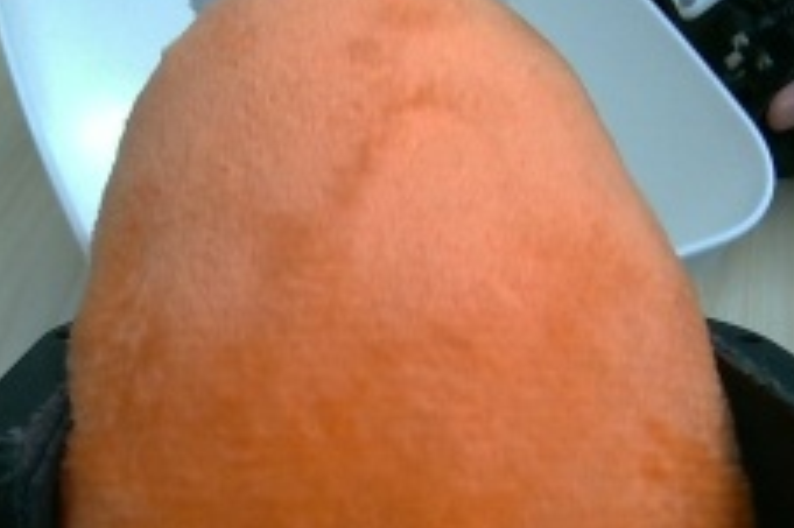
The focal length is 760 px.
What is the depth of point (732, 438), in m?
0.07
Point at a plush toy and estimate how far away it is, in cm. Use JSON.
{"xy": [393, 382], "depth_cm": 6.1}
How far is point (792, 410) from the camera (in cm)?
7.1
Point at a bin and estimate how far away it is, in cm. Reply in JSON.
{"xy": [638, 120], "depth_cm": 24.9}
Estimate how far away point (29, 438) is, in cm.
6.8
